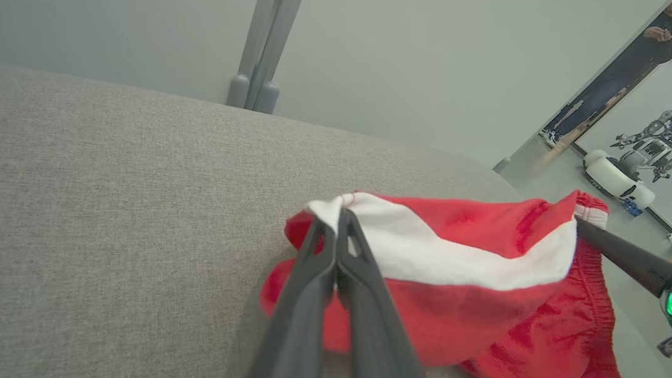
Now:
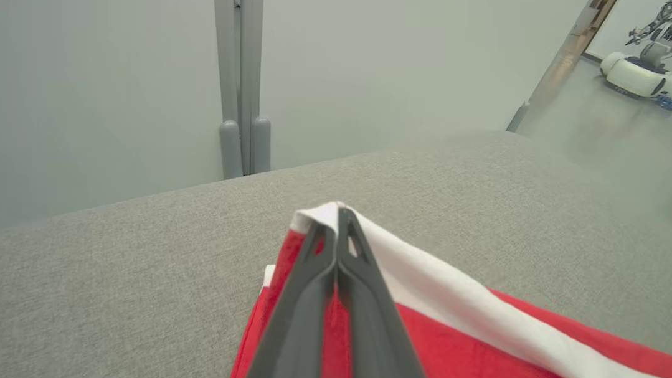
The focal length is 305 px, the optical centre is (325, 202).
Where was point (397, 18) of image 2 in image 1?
[418, 40]
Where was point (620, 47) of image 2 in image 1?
[605, 147]
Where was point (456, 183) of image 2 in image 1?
[425, 174]
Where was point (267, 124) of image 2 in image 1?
[276, 91]
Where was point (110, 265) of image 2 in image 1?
[119, 115]
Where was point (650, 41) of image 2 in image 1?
[632, 149]
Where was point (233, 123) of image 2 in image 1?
[246, 79]
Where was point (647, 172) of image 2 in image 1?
hidden
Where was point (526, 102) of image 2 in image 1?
[508, 157]
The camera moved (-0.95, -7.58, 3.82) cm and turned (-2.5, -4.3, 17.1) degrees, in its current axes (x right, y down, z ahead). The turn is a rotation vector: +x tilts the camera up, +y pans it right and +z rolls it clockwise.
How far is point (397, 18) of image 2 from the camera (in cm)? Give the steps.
Match in image 1: (418, 40)
Lens distortion: small
Corrected for the turn = (418, 40) rotated by (2.5, 4.3, -17.1) degrees = (389, -6)
Parallax in y = -6 - 18 = -24 px
Pixels from centre = -6 - 202 = -208 px
Depth = (focal length * move down - pixels from centre * move ahead) / parallax = (305 * (-7.58) - (-208) * 3.82) / (-24) = (-2311.9 - (-794.56)) / (-24) = -1517.34 / (-24) = 63.2 cm
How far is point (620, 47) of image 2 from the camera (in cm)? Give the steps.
Match in image 1: (605, 147)
Lens distortion: too large to triangulate
Estimated depth: about 282.3 cm
